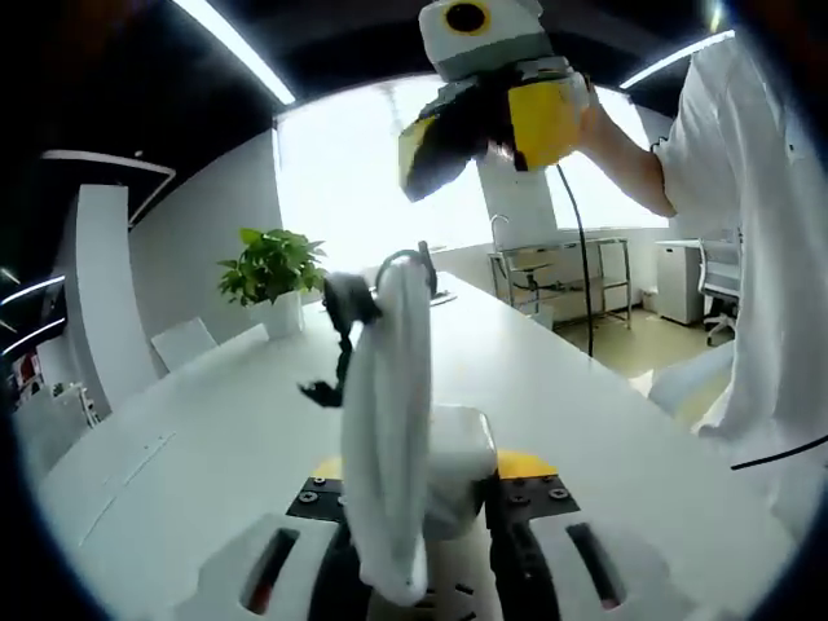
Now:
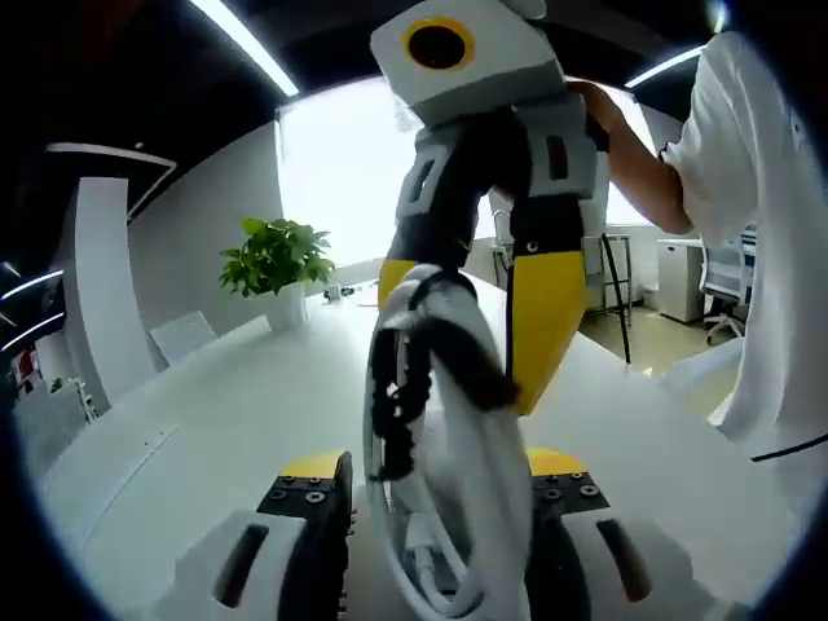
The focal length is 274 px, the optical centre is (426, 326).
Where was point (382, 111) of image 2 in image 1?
[374, 119]
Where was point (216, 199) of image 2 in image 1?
[216, 208]
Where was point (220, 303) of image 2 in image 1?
[219, 311]
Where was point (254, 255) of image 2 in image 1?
[251, 265]
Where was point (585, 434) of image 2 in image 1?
[560, 439]
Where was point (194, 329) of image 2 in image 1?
[194, 336]
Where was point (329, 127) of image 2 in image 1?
[326, 135]
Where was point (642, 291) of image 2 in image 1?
[641, 294]
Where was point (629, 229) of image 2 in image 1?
[627, 232]
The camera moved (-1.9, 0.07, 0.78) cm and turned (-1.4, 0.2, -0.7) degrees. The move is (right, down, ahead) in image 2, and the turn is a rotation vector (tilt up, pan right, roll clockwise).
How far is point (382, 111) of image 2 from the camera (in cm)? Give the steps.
In image 1: (374, 119)
Lens distortion: too large to triangulate
Depth ~ 184.2 cm
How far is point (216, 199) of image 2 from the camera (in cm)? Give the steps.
In image 1: (216, 208)
Lens distortion: too large to triangulate
Depth ~ 185.3 cm
